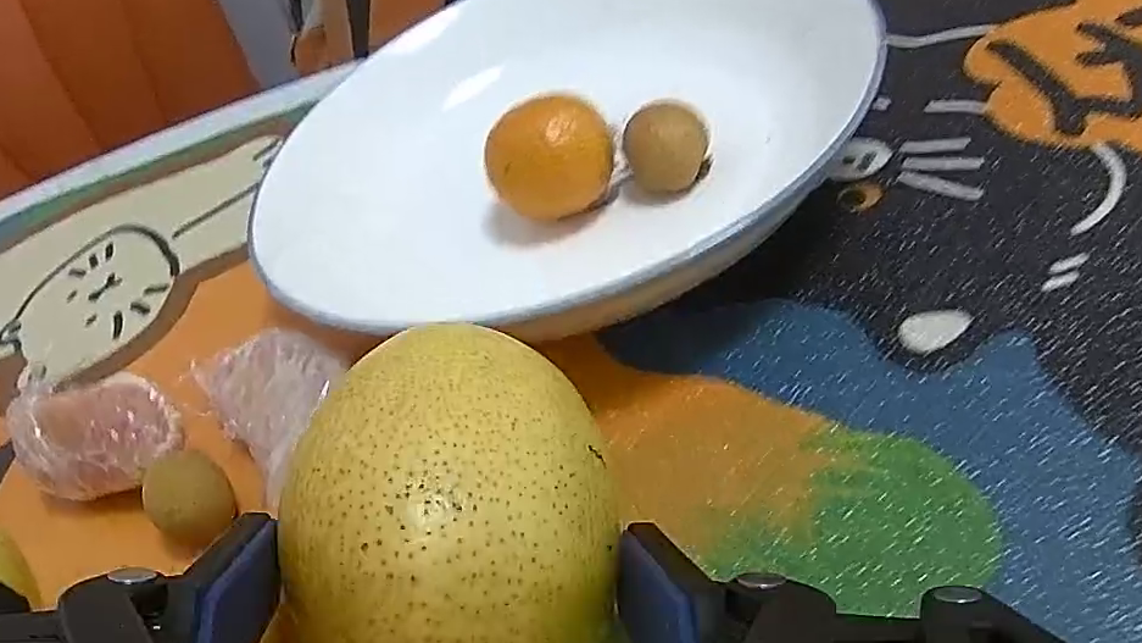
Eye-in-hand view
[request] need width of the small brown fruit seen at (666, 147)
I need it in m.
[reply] 0.025m.
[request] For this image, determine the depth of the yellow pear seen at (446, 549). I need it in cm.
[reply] 11.8cm.
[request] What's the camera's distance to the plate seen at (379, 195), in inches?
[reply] 12.4in.
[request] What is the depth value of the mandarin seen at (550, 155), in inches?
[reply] 10.1in.
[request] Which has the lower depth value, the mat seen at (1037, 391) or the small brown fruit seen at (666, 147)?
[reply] The mat.
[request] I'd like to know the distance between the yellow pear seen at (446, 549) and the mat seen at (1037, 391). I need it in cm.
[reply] 14.2cm.
